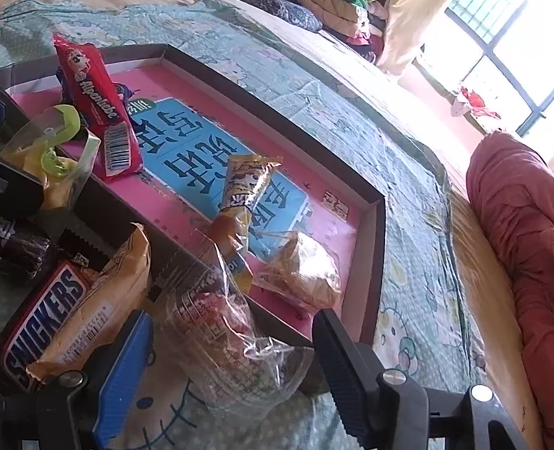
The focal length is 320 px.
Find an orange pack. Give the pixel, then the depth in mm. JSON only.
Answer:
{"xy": [104, 305], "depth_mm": 102}

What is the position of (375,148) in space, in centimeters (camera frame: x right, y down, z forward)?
(17.4, -13.2, 52.8)

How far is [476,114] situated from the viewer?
8.544ft

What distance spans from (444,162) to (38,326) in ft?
3.275

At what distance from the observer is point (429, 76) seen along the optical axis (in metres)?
2.334

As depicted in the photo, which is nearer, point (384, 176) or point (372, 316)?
point (372, 316)

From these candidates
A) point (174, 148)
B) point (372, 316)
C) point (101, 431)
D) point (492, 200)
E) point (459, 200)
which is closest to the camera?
point (101, 431)

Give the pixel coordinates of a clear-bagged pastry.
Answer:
[306, 269]

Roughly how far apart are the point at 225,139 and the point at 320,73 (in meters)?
0.454

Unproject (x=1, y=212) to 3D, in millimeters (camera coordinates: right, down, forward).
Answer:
(-94, -5, 80)

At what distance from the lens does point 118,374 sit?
0.075 m

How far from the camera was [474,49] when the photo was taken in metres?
2.520

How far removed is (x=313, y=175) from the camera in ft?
1.068

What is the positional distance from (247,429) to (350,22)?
192.0cm

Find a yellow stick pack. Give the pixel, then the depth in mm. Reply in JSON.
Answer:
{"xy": [244, 186], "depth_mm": 187}

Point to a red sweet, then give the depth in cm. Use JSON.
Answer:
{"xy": [228, 331], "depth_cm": 11.1}

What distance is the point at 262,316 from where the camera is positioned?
14.0 centimetres

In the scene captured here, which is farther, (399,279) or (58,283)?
(399,279)

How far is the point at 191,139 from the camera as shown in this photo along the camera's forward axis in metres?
0.253

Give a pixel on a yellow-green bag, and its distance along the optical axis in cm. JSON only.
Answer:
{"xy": [57, 160], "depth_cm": 10.7}

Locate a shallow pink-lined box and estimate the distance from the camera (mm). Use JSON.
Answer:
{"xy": [374, 243], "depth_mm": 267}

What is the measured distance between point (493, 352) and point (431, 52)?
10.791 ft

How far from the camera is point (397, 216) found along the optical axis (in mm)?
399
